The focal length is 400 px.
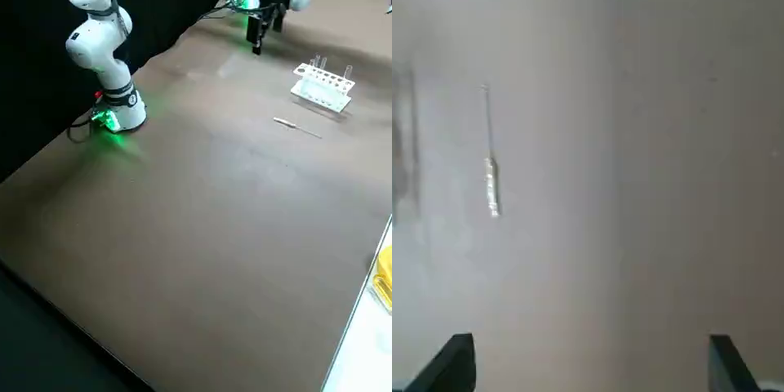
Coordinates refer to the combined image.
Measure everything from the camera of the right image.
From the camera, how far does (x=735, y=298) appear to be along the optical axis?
0.57m

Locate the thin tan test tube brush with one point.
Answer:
[490,172]

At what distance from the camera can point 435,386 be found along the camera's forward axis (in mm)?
112

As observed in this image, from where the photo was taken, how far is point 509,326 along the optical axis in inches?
25.58

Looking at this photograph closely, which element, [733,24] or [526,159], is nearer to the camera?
[733,24]

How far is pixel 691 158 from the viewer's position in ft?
1.80

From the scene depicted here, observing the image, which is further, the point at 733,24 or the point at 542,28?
the point at 542,28

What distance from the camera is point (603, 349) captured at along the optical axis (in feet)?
2.05

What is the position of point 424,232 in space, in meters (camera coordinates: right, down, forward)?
(-0.258, 0.059, 0.646)

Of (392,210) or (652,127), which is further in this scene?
(392,210)

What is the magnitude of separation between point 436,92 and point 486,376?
0.47 metres

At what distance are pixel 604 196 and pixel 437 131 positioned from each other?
269 mm

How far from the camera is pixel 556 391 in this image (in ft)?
2.15

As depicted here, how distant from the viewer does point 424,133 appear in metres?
0.61

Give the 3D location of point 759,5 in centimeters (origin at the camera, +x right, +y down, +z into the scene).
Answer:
(22.2, -24.6, 49.6)

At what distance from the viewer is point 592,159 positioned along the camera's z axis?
0.57 m

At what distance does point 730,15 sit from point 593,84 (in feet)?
0.66

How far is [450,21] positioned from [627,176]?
333mm
